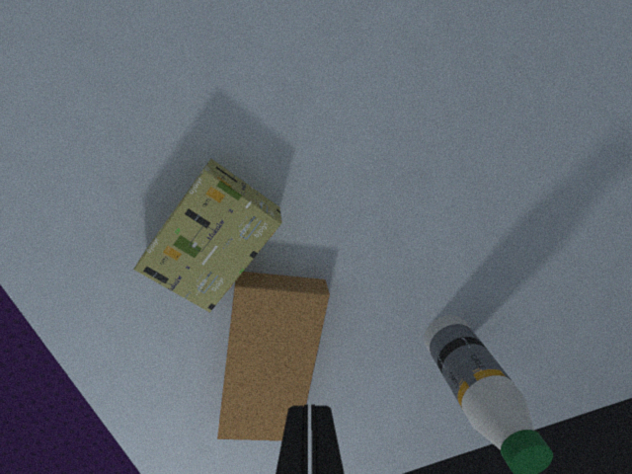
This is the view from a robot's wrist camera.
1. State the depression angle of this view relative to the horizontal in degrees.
66 deg.
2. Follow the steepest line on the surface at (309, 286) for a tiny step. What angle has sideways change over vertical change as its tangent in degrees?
0 deg.
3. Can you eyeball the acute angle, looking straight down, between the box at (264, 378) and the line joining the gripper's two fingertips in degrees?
80 deg.
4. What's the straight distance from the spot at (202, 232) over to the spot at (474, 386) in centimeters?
23.9 centimetres.
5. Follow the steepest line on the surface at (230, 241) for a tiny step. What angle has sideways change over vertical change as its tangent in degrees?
90 deg.
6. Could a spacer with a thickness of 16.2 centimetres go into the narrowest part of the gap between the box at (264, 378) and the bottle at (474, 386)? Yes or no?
No.
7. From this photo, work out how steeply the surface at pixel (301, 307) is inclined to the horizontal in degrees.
0 deg.
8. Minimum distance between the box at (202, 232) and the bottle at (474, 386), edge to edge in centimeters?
19.0 centimetres.
